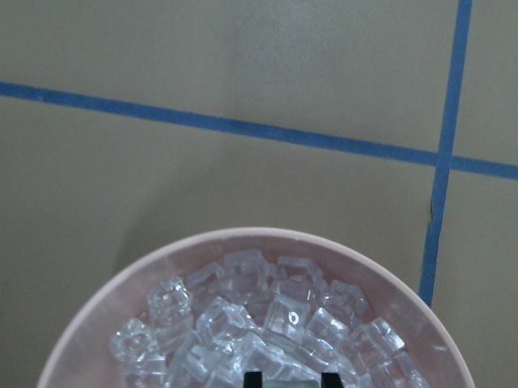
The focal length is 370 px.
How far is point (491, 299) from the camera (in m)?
0.26
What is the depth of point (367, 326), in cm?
20.9
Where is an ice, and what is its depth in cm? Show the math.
Pixel: (288, 314)
Edges: (268, 311), (305, 324)
Apparent span = sqrt((305 - 268)**2 + (324 - 311)**2) = 39 px
Real span ~ 2.1 cm
Distance from the camera = focal length * real span / apparent span = 370 * 2.1 / 39 = 19.9 cm
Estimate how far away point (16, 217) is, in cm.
26.3
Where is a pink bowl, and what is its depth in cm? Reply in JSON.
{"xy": [82, 361], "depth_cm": 18.5}
